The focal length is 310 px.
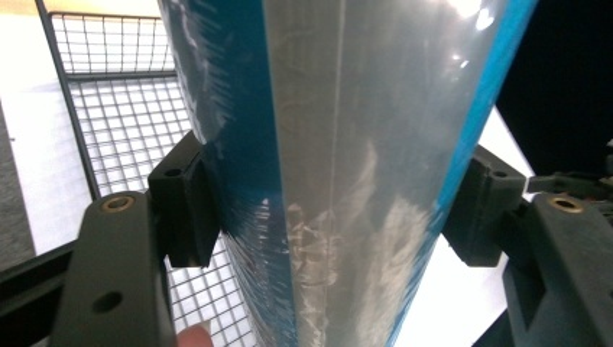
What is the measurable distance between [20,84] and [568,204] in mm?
378

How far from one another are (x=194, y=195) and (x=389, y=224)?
0.156ft

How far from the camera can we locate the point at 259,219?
7.2 centimetres

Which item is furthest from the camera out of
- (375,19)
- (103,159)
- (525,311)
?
(103,159)

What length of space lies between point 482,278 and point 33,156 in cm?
56.5

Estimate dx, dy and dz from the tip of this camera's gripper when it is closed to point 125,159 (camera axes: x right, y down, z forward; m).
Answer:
(-0.169, -0.008, 0.174)

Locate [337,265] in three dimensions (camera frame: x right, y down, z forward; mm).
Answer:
(8, 22, 76)

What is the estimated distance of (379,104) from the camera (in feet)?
0.174

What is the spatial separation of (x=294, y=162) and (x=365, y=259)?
0.033 meters

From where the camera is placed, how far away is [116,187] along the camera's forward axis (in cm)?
26.9

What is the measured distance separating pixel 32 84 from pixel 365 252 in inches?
13.37

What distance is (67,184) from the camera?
0.261 metres

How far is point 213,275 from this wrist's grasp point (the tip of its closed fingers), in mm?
219

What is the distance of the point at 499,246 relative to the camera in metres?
0.083

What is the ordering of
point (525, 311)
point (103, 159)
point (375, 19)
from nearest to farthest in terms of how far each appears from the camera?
point (375, 19), point (525, 311), point (103, 159)

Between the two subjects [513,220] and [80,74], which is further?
[80,74]

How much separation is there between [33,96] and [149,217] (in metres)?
0.298

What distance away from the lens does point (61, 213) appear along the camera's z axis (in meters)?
0.252

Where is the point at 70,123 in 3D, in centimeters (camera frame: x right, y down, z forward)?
(-21.2, -4.5, 27.9)

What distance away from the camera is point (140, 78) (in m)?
0.320

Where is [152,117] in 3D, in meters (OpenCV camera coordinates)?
(-0.153, -0.055, 0.310)

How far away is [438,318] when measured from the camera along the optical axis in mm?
399

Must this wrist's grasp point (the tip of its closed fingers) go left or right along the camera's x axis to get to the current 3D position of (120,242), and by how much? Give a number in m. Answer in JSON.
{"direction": "left", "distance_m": 0.041}

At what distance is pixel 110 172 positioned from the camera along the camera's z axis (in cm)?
27.2

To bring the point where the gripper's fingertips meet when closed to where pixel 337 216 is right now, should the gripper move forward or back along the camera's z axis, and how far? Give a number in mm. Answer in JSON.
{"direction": "back", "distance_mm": 40}

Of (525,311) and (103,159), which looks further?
(103,159)
